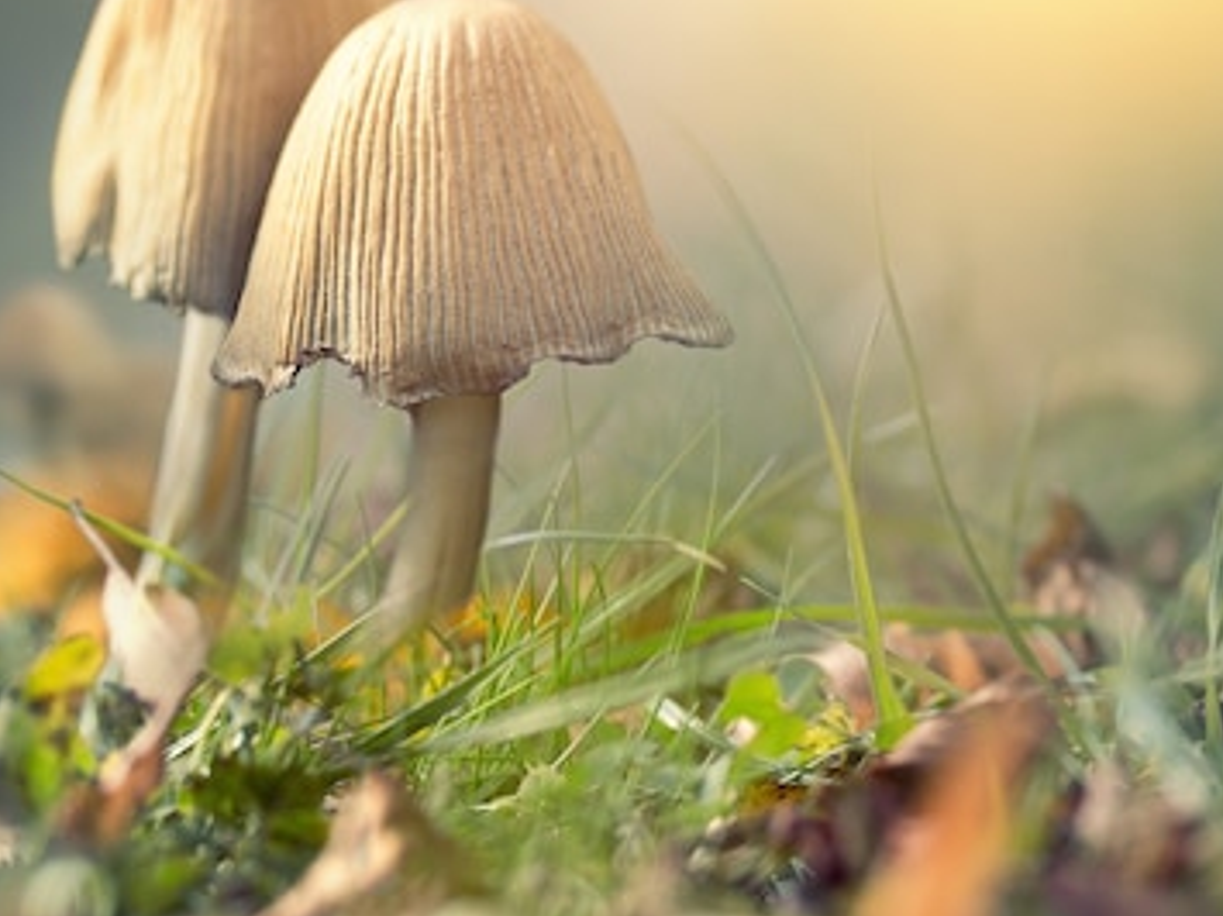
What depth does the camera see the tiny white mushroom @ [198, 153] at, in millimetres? 252 mm.
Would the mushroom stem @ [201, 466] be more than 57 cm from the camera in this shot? No.
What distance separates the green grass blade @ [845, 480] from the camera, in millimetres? 210 mm.
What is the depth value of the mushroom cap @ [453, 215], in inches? 9.1 in.
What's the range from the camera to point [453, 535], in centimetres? 24.7 cm.
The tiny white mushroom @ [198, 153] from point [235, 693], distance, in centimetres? 5.9 cm.
